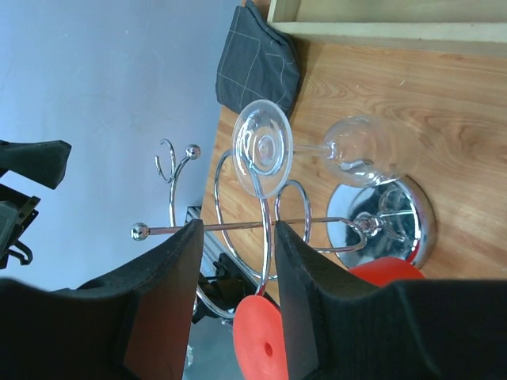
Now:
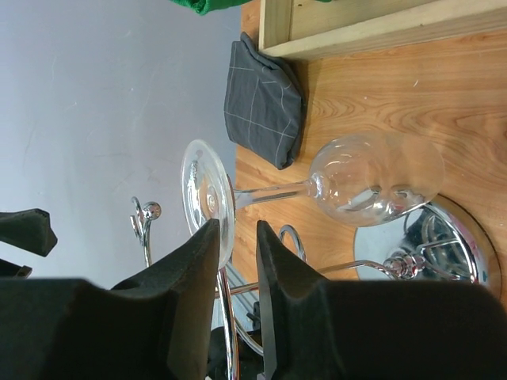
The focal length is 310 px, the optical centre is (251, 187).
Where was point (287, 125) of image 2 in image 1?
[281, 97]
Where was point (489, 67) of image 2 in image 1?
[459, 82]
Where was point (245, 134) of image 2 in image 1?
[237, 98]
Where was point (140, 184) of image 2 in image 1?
[122, 130]
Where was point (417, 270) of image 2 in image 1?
[377, 230]
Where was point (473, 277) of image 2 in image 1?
[417, 239]
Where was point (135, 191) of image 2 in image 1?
[116, 136]
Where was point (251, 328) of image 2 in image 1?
[213, 275]
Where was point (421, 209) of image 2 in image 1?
[391, 183]
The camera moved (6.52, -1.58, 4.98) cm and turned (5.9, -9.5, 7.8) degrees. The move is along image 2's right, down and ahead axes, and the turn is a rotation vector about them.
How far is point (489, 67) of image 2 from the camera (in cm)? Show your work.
In image 1: (459, 82)
Lens distortion: small
With the camera's turn undone = (459, 82) rotated by (-5.9, 9.5, -7.8) degrees = (517, 72)
Disparity in x = 517 - 489 = 28 px
Pixels from centre = 517 - 251 = 266 px
Depth = (focal length * move right - pixels from centre * move ahead) / disparity = (310 * 6.52 - 266 * 4.98) / 28 = (2021.2 - 1324.68) / 28 = 696.52 / 28 = 24.9 cm
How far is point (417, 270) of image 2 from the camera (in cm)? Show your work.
In image 1: (377, 230)
Lens distortion: small
With the camera's turn undone = (377, 230) rotated by (-5.9, 9.5, -7.8) degrees = (452, 245)
Disparity in x = 452 - 417 = 35 px
Pixels from centre = 452 - 251 = 201 px
Depth = (focal length * move right - pixels from centre * move ahead) / disparity = (310 * 6.52 - 201 * 4.98) / 35 = (2021.2 - 1000.98) / 35 = 1020.22 / 35 = 29.1 cm
